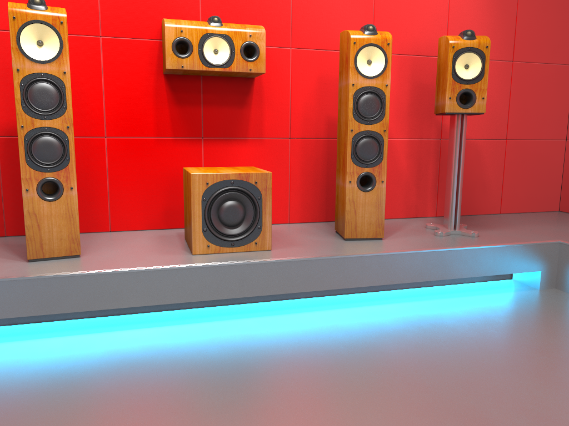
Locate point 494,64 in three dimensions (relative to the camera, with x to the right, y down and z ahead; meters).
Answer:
(1.34, -0.95, 3.15)

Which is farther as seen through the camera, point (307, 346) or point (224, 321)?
point (224, 321)

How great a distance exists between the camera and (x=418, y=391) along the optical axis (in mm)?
1523

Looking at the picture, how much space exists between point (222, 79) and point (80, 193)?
96 centimetres

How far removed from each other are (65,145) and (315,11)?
5.11 ft

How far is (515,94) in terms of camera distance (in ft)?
10.6

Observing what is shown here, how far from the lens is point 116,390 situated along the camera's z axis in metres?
1.51

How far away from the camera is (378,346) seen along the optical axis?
184 centimetres

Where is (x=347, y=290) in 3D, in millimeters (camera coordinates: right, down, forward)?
(311, 385, 2430)

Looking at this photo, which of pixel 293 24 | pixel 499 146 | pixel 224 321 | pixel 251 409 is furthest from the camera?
pixel 499 146

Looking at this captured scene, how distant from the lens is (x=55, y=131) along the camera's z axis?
6.51ft

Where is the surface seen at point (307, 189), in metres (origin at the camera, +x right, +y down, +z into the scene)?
(0.13, -0.14, 2.91)

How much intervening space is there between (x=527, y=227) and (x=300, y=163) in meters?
1.38

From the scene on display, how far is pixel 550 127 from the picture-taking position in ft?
11.0

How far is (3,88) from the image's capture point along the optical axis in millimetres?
2381

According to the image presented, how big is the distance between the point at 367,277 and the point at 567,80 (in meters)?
2.23

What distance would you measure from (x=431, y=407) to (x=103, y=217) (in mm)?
1896

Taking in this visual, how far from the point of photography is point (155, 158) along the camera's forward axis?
2.64m

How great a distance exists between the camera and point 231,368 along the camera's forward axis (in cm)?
166

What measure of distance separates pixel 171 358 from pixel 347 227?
1111mm

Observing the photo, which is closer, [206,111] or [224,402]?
[224,402]

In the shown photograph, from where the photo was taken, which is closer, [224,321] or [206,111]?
[224,321]

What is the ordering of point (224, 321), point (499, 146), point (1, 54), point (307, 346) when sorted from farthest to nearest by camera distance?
point (499, 146) > point (1, 54) > point (224, 321) > point (307, 346)
